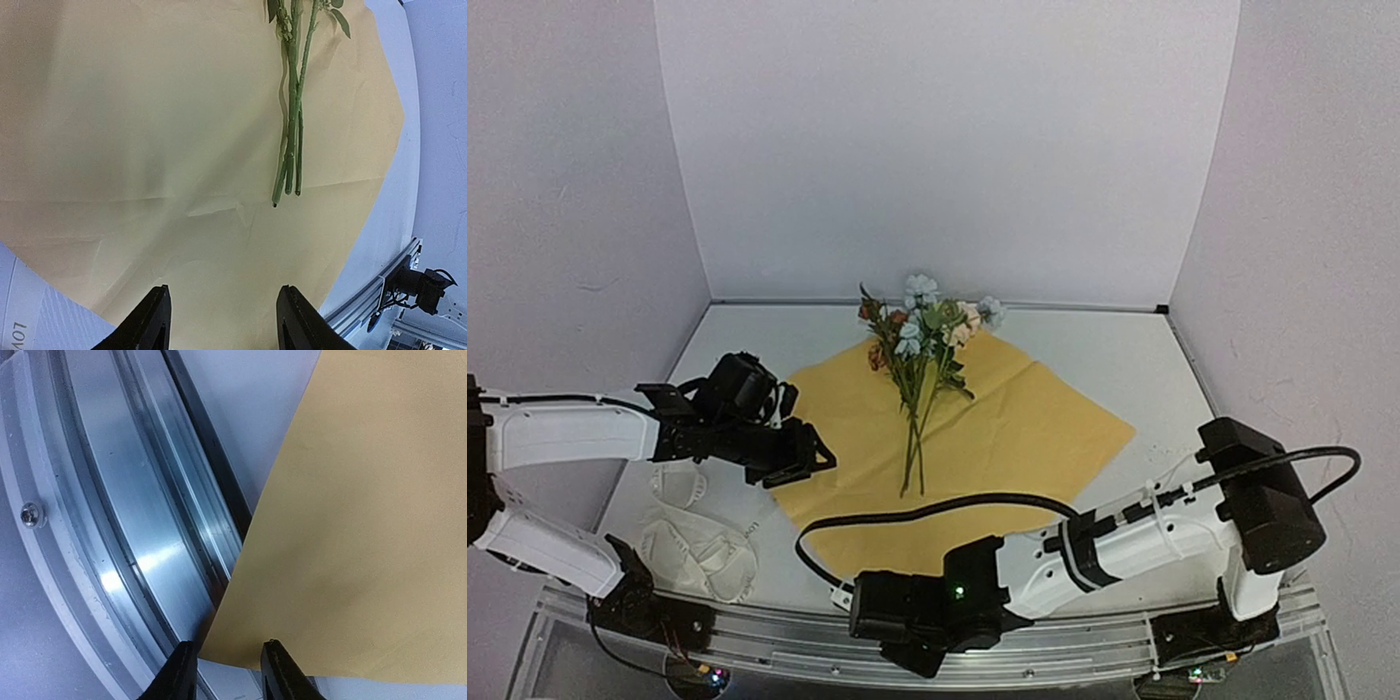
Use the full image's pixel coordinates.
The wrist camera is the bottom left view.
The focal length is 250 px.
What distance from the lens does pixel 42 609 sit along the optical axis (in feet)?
0.29

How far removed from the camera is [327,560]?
4.19 inches

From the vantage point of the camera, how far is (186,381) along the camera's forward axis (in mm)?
95

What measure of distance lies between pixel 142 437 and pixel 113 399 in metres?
0.02

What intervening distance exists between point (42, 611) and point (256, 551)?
102 mm

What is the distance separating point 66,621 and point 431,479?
0.657 feet

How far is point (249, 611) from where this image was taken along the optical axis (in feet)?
0.34

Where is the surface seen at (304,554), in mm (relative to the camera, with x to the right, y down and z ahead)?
(33, 12, 104)

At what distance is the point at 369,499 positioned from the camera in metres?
0.11

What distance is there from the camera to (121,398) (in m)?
0.09

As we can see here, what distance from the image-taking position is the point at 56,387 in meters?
0.08

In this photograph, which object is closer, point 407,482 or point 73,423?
point 73,423

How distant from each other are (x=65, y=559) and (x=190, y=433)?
7.3 centimetres

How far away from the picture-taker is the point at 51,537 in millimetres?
88

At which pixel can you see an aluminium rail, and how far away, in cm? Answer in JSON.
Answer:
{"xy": [131, 517], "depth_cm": 9.2}

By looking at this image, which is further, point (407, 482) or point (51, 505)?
point (407, 482)

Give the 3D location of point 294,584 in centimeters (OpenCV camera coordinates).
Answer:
(2.9, 2.6, 10.5)
